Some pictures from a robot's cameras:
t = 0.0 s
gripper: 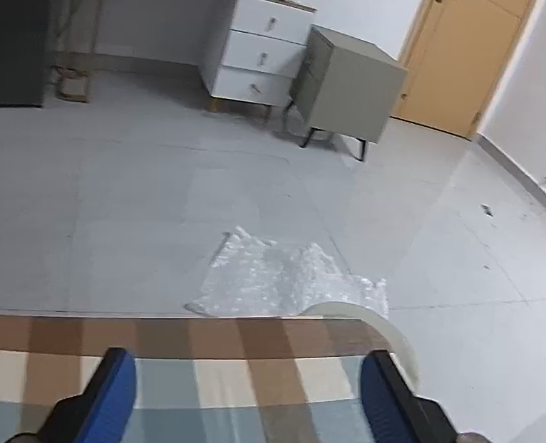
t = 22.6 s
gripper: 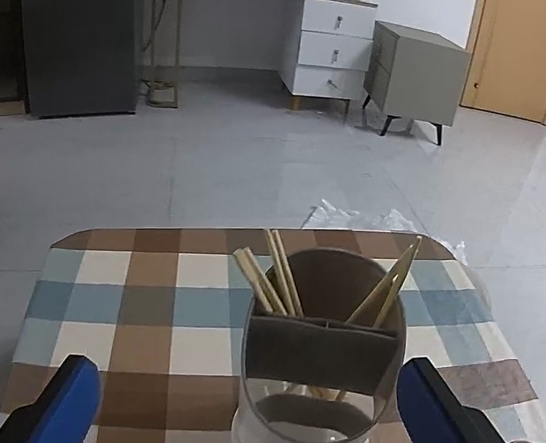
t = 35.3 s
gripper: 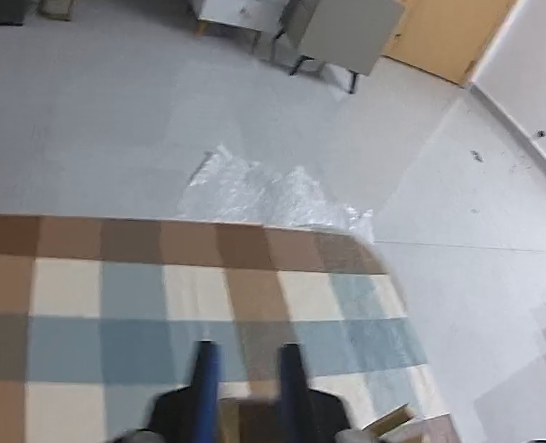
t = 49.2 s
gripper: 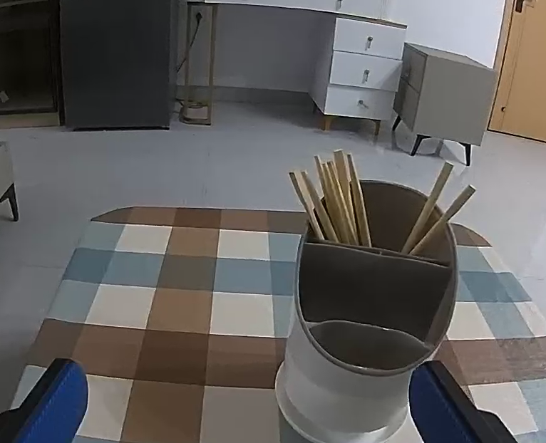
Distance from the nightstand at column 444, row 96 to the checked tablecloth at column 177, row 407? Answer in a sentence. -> The distance of the checked tablecloth at column 177, row 407 from the nightstand at column 444, row 96 is about 1793 mm.
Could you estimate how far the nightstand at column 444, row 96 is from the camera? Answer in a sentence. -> The camera sees the nightstand at column 444, row 96 at a depth of 1759 mm.
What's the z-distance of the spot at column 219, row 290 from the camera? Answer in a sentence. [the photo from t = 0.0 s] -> In camera coordinates, the spot at column 219, row 290 has a depth of 1061 mm.
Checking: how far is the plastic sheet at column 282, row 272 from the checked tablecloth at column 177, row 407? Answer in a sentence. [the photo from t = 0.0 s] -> The distance from the plastic sheet at column 282, row 272 to the checked tablecloth at column 177, row 407 is 747 mm.
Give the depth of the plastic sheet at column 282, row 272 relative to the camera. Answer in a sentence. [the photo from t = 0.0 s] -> The estimated depth of the plastic sheet at column 282, row 272 from the camera is 1149 mm.
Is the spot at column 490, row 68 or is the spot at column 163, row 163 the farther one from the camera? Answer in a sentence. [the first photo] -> Comparing the spot at column 163, row 163 and the spot at column 490, row 68, the more distant object is the spot at column 490, row 68.
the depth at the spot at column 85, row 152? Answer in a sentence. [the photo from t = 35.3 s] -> From the look of it, the spot at column 85, row 152 is 1001 mm from the camera.
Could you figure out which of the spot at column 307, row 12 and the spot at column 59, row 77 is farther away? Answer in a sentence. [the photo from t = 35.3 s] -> Between the spot at column 307, row 12 and the spot at column 59, row 77, the greater distance from the camera belongs to the spot at column 307, row 12.
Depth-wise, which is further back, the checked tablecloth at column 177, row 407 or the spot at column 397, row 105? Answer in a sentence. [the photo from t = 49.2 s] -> Given the checked tablecloth at column 177, row 407 and the spot at column 397, row 105, the farther one from the lens is the spot at column 397, row 105.
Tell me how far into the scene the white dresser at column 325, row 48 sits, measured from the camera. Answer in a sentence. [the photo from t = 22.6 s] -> From the lens, the white dresser at column 325, row 48 is about 1828 mm away.
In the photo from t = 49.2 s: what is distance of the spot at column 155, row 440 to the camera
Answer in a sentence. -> From the look of it, the spot at column 155, row 440 is 298 mm from the camera.
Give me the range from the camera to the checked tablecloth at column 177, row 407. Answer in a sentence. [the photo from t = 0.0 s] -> The z-distance from the camera to the checked tablecloth at column 177, row 407 is 415 mm.
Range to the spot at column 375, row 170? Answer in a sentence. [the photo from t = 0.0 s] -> In camera coordinates, the spot at column 375, row 170 has a depth of 1942 mm.
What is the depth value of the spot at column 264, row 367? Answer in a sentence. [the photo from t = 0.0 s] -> The spot at column 264, row 367 has a depth from the camera of 493 mm.
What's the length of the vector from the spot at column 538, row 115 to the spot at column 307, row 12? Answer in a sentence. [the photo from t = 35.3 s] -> The spot at column 307, row 12 lies at a distance from the spot at column 538, row 115 of about 1809 mm.
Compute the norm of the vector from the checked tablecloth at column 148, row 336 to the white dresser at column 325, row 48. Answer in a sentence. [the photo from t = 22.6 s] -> The estimated distance from the white dresser at column 325, row 48 to the checked tablecloth at column 148, row 336 is 1686 mm.
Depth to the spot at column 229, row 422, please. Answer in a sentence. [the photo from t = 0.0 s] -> In camera coordinates, the spot at column 229, row 422 has a depth of 420 mm.
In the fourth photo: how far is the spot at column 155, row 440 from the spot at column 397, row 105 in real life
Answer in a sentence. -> Between the spot at column 397, row 105 and the spot at column 155, row 440, the distance is 2072 mm.
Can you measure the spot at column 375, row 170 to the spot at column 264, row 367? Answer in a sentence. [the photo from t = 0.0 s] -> distance from the spot at column 375, row 170 to the spot at column 264, row 367 is roughly 1577 mm
